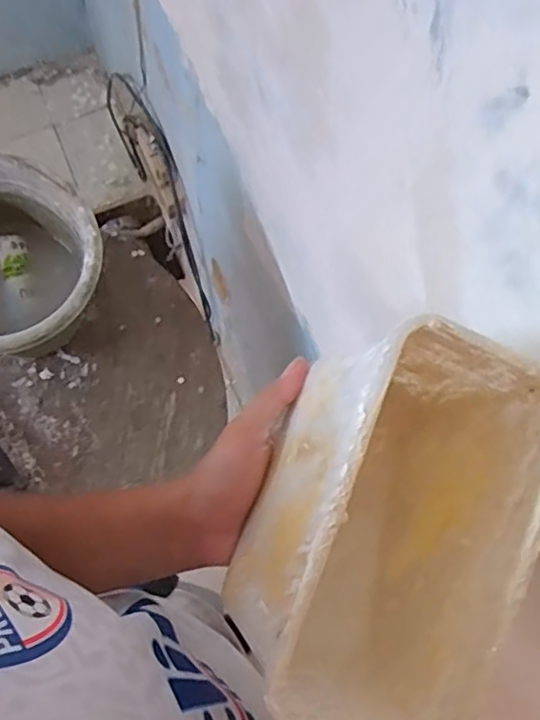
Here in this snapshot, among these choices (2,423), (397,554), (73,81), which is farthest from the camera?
(73,81)

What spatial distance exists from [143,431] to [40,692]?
63.3 centimetres

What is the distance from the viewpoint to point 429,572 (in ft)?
1.188

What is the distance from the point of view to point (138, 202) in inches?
71.44

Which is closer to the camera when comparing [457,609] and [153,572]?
[457,609]

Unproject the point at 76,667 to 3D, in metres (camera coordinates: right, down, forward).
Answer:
(-0.080, 0.127, 0.248)

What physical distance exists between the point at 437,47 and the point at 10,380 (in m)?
0.681

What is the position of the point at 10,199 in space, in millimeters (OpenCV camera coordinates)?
(-331, -202, 815)

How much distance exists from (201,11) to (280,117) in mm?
225

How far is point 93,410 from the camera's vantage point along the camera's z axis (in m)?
0.850

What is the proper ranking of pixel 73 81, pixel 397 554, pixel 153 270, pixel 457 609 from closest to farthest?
pixel 457 609, pixel 397 554, pixel 153 270, pixel 73 81

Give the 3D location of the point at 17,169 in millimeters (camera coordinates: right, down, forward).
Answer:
(-308, -230, 786)

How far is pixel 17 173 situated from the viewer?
0.785 m

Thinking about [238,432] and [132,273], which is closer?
[238,432]

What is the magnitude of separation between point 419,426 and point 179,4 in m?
0.709

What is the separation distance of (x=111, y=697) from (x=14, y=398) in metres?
0.672

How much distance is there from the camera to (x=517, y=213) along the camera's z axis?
367mm

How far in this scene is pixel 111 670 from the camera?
0.859 feet

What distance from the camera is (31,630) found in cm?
25.0

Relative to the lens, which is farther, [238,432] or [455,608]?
[238,432]

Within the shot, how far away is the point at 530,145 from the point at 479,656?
9.96 inches

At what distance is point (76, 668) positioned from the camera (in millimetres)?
247

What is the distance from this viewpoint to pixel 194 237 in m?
1.414
